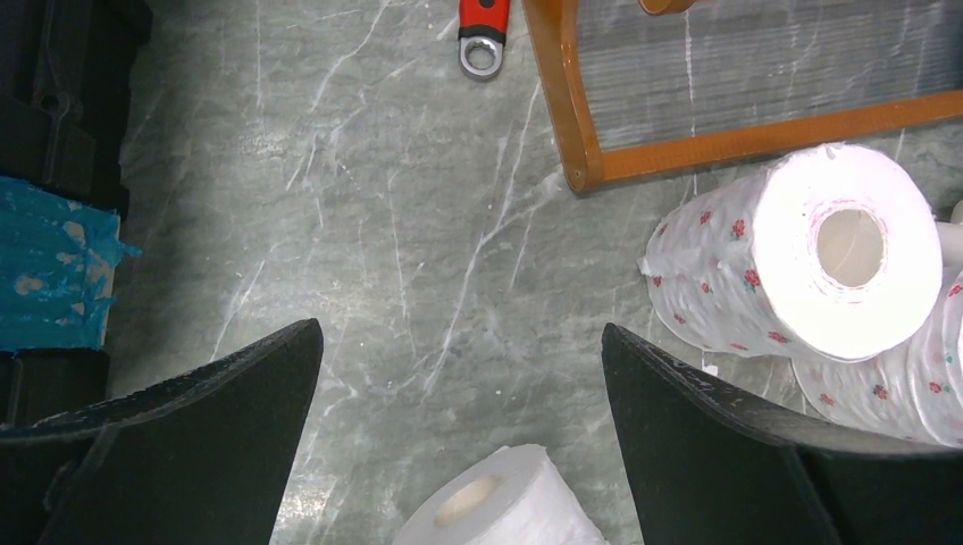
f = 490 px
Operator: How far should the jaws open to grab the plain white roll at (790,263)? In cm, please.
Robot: 10.2 centimeters
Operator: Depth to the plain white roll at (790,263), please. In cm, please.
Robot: 24.1 centimeters
